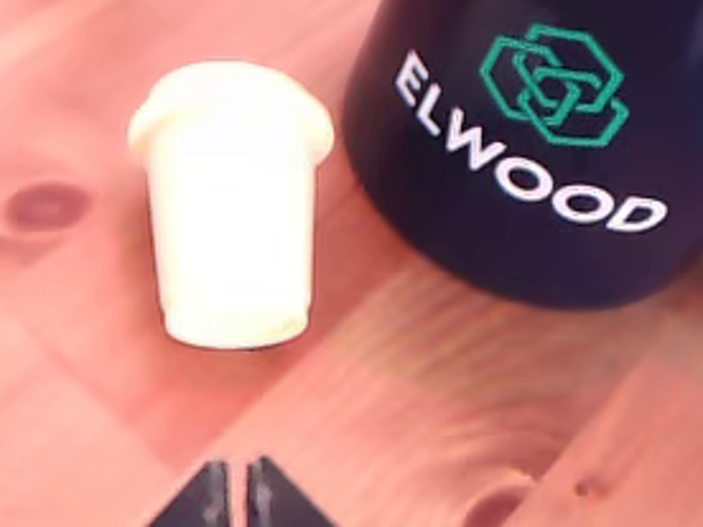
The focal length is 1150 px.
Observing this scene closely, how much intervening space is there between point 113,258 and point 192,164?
2.9cm

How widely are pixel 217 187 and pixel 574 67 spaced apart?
5.9 centimetres

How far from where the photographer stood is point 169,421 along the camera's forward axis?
7.76 inches

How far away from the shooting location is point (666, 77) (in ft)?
0.584

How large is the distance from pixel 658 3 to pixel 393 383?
0.268 feet

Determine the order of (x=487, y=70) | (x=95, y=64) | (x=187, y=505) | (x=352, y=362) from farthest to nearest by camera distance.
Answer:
1. (x=95, y=64)
2. (x=352, y=362)
3. (x=487, y=70)
4. (x=187, y=505)

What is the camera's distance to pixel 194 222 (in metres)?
0.192

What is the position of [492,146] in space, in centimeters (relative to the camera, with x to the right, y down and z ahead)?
(2.4, -2.0, 20.1)

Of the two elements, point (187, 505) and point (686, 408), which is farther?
point (686, 408)

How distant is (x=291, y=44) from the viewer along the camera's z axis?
25.2 cm

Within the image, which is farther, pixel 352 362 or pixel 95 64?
pixel 95 64

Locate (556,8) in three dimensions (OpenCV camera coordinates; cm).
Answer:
(3.0, -3.8, 17.7)

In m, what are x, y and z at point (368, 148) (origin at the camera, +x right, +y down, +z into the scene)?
(0.003, -0.023, 0.229)

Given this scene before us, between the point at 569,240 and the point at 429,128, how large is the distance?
3.2 cm

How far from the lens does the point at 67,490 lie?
7.30 inches

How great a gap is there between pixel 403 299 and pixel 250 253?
0.043m

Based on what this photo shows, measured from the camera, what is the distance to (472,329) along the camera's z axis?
22.5 centimetres

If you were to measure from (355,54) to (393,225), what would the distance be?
46 millimetres

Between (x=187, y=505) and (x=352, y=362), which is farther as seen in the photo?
(x=352, y=362)

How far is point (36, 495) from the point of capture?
18.4cm

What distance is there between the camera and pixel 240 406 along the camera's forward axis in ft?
0.664

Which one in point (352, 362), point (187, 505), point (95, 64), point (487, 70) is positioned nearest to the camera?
point (187, 505)

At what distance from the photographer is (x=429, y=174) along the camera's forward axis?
21.5 cm
